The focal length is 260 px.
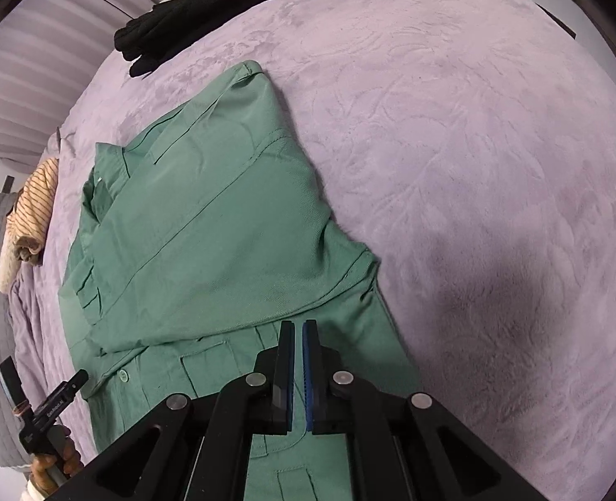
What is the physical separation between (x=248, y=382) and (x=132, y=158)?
0.963 ft

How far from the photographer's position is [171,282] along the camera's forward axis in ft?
0.622

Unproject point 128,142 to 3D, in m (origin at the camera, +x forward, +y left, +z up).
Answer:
(0.255, 0.235, 0.149)

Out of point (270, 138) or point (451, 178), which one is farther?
point (270, 138)

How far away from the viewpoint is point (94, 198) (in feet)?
0.884

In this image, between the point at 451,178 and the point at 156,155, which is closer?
the point at 451,178

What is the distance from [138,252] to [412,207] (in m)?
0.239

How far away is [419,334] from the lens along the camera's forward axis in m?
0.114

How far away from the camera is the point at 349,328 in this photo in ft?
0.415

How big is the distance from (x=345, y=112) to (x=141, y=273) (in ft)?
0.733

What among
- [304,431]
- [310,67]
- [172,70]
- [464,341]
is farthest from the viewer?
[172,70]

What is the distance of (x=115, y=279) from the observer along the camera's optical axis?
0.229 metres

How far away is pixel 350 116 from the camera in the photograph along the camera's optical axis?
146mm

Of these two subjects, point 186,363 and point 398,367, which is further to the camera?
point 186,363

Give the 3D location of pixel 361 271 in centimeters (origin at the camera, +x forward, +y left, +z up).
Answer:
(12.8, -2.7, -1.0)

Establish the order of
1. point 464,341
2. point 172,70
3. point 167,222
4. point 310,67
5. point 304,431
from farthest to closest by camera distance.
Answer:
point 172,70, point 167,222, point 310,67, point 304,431, point 464,341

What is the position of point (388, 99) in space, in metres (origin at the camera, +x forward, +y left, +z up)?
(0.134, -0.051, 0.094)

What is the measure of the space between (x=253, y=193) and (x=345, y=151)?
2.58 inches

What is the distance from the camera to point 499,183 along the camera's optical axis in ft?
0.327

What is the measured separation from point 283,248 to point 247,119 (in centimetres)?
10.7

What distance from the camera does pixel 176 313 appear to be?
0.181 meters

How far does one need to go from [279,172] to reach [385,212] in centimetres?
7.0

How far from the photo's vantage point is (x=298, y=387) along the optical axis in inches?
5.14
